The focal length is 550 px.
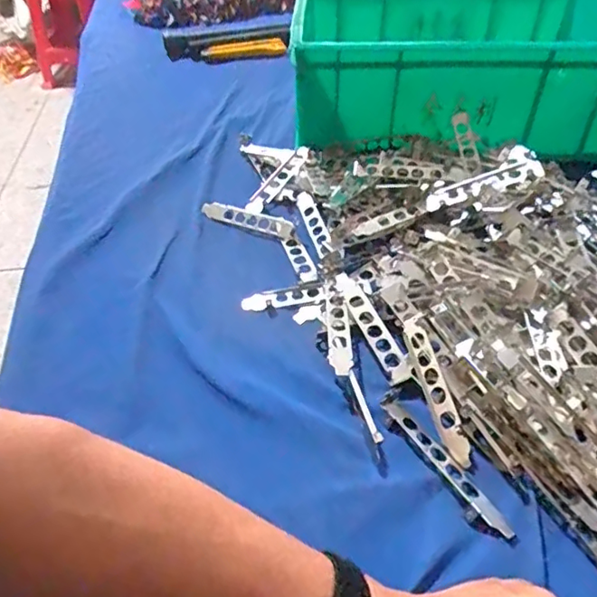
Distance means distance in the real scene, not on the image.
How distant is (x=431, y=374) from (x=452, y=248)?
14.6 cm

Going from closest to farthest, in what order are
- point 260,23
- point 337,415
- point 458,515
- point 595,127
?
1. point 458,515
2. point 337,415
3. point 595,127
4. point 260,23

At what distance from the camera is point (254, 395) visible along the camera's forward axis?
1.481ft

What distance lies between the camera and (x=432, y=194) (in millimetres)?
577

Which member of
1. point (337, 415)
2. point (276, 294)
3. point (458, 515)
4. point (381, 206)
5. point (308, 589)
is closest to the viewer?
point (308, 589)

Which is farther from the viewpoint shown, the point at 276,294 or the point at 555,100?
the point at 555,100

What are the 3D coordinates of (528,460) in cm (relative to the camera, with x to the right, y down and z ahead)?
(16.1, 11.4, 39.9)

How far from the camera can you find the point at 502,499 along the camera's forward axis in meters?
0.39

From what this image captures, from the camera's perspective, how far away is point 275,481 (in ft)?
1.30

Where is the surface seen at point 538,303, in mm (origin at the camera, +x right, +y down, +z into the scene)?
(203, 4, 476)

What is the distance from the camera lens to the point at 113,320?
0.51 metres

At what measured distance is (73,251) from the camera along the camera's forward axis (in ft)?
1.90

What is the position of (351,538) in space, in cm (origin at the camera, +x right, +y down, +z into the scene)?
(3.4, 15.6, 36.6)

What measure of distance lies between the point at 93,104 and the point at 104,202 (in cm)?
34.4

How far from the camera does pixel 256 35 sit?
3.291ft

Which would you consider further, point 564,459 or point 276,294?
point 276,294

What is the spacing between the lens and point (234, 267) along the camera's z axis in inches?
22.61

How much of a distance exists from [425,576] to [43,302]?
409 mm

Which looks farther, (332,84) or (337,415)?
(332,84)

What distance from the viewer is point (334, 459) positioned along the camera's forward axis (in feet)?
1.34

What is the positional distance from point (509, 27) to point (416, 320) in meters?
0.63

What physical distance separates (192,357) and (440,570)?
0.25m

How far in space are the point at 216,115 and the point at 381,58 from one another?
0.28 meters
